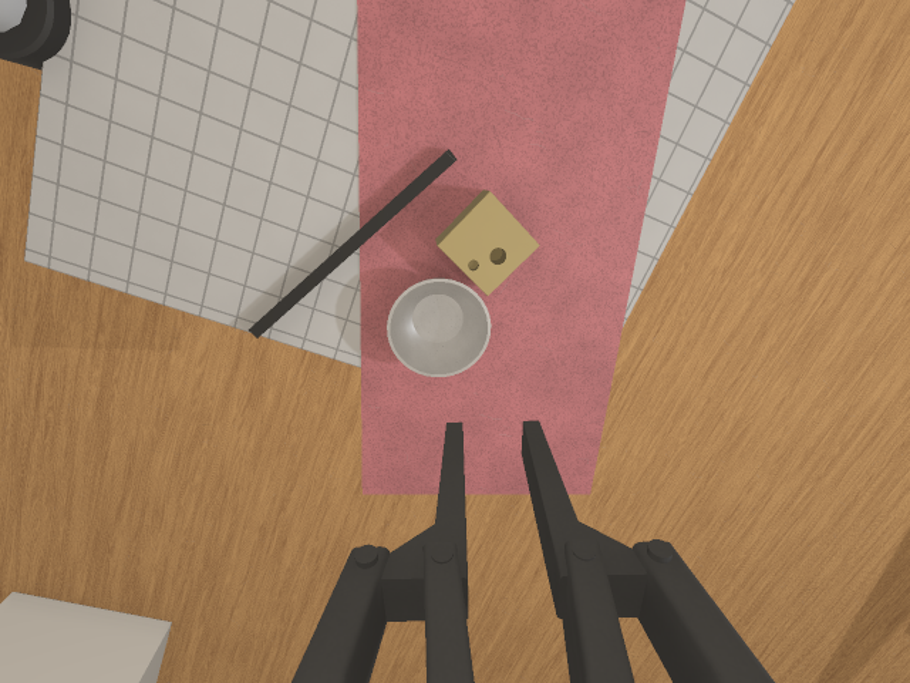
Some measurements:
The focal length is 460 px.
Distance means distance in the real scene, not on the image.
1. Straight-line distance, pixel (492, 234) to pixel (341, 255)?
Around 0.141 m.
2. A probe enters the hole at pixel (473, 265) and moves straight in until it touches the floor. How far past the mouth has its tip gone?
Around 0.008 m.
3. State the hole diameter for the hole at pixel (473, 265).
Around 0.010 m.
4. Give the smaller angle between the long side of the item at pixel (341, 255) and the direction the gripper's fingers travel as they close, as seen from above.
Around 38 deg.
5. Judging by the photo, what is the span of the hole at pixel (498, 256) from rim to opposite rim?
Around 0.015 m.
